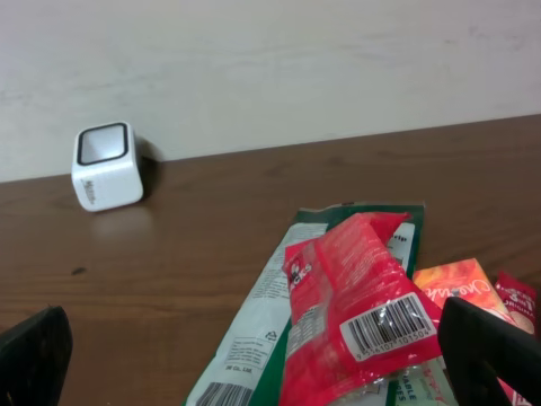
[request] What depth would a depth sensor at the camera report for the white scanner at pixel (106,168), in cm?
[reply] 47.2
[request] Which is nearer to us in this shot, the orange packet at pixel (460,283) or pixel (371,54)?
[reply] orange packet at pixel (460,283)
[request] What's the range from the camera to pixel (331,113), in cm?
[reply] 59.1
